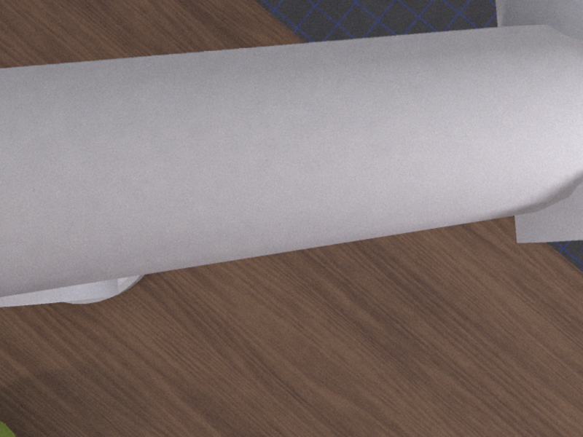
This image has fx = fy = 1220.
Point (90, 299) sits 29.4 in from the camera.
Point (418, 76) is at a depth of 12.8 in.
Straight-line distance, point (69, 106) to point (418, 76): 3.7 in.
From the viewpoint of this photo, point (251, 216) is 12.1 in away.
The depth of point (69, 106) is 11.3 in.
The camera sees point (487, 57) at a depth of 13.3 in.
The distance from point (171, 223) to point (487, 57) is 4.1 in.
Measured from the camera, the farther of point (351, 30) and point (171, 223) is point (351, 30).
